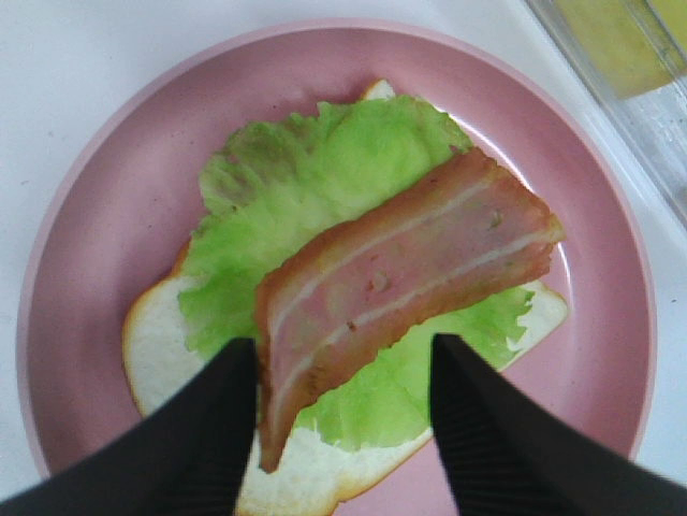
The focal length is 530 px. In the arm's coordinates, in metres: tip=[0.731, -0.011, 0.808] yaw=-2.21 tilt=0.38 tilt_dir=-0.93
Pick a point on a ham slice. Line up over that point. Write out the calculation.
Ham slice: pixel (466, 235)
Where the gripper would land: (318, 331)
Gap right in the image ≈ 0.048 m
Gap up in the image ≈ 0.032 m
Image right, in the arm's axes = (cos(yaw), sin(yaw)) = (cos(-2.21), sin(-2.21)) = (-0.597, -0.803)
Image up, in the arm's axes = (-sin(yaw), cos(yaw)) = (0.803, -0.597)
Move = gap right × image right + gap up × image up = 0.048 × (-0.597, -0.803) + 0.032 × (0.803, -0.597) = (-0.003, -0.058) m
Goal = tip + move = (0.731, -0.011) + (-0.003, -0.058) = (0.728, -0.069) m
Distance to move = √((-0.003)² + (-0.058)²) = 0.058 m
Lined up to begin with (within 0.02 m)? 0.058 ≥ 0.02, so no
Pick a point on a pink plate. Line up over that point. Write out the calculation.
Pink plate: pixel (125, 209)
Where the gripper would land: (318, 331)
Gap right in the image ≈ -0.064 m
Gap up in the image ≈ 0.039 m
Image right, in the arm's axes = (cos(yaw), sin(yaw)) = (cos(-2.21), sin(-2.21)) = (-0.597, -0.803)
Image up, in the arm's axes = (-sin(yaw), cos(yaw)) = (0.803, -0.597)
Move = gap right × image right + gap up × image up = -0.064 × (-0.597, -0.803) + 0.039 × (0.803, -0.597) = (0.070, 0.028) m
Goal = tip + move = (0.731, -0.011) + (0.070, 0.028) = (0.801, 0.017) m
Distance to move = √(0.070² + 0.028²) = 0.075 m
Lined up to begin with (within 0.02 m)? 0.075 ≥ 0.02, so no
